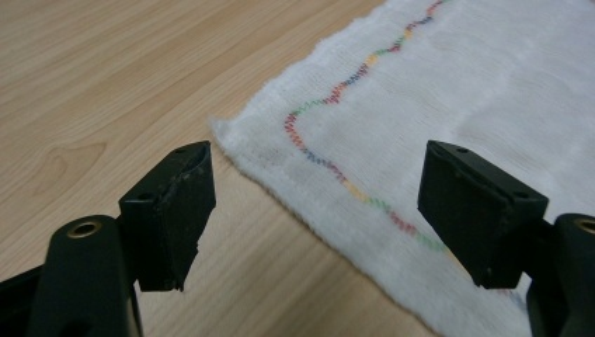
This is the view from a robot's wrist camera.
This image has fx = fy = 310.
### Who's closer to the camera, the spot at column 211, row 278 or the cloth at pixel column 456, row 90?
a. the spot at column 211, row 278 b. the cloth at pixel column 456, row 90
a. the spot at column 211, row 278

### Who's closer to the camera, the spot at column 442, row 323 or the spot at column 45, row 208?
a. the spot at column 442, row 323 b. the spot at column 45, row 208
a. the spot at column 442, row 323

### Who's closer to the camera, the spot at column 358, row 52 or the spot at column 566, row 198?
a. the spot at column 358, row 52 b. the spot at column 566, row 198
b. the spot at column 566, row 198

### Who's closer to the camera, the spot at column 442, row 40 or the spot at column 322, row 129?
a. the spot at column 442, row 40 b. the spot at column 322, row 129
b. the spot at column 322, row 129

